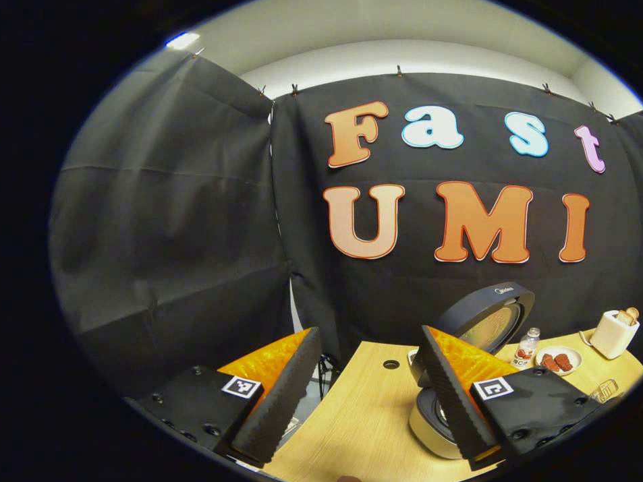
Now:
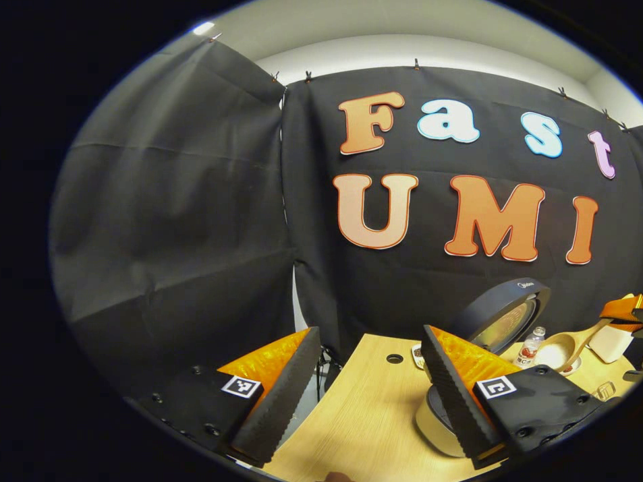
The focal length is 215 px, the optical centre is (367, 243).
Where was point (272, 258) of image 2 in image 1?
[269, 271]
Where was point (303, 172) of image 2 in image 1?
[294, 186]
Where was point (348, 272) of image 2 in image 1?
[343, 282]
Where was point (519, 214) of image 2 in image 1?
[508, 216]
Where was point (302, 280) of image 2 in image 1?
[299, 291]
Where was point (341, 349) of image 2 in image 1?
[341, 357]
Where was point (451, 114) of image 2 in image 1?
[435, 120]
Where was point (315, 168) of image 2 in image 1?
[305, 182]
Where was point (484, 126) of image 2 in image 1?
[467, 130]
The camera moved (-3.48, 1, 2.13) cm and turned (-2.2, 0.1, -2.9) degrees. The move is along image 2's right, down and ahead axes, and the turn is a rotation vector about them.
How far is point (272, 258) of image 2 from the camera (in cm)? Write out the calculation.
In image 1: (269, 271)
Lens distortion: too large to triangulate
Estimated depth ≈ 80.6 cm
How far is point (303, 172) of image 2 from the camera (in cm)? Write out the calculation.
In image 1: (294, 186)
Lens distortion: too large to triangulate
Estimated depth ≈ 89.2 cm
